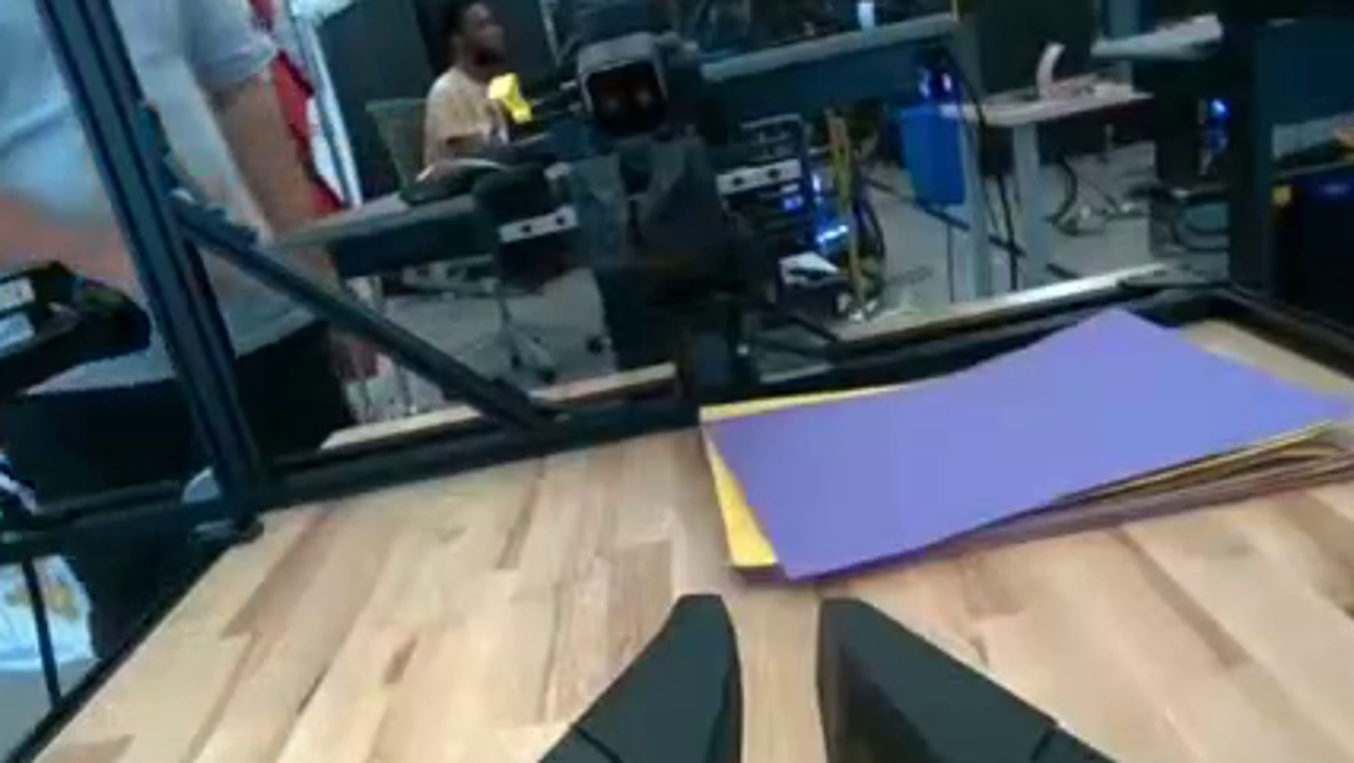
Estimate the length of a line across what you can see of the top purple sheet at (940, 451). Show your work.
Real size ≈ 29.1 cm
Edges: (752, 505), (1241, 366)
Size in pixels = √((1241 - 752)² + (505 - 366)²) = 508 px
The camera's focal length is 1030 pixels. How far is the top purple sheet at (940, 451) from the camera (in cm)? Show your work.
Distance from the camera = focal length × real size / size in pixels = 1030 × 29.1 / 508 = 59.0 cm
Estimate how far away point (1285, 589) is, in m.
0.397
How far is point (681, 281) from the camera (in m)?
0.727
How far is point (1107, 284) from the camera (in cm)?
78.2
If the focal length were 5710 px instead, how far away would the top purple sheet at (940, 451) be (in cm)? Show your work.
Distance from the camera = focal length × real size / size in pixels = 5710 × 29.1 / 508 = 327.1 cm
